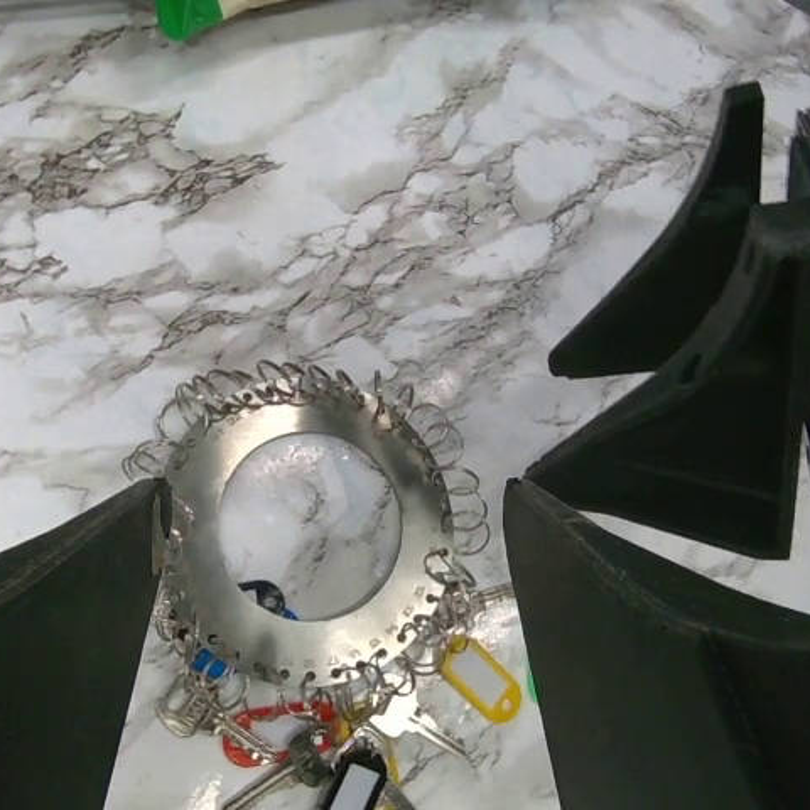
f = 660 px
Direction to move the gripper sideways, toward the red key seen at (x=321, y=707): left.
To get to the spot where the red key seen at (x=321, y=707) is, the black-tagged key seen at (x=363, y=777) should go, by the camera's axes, 0.018 metres to the left, 0.026 metres up and 0.008 metres forward.
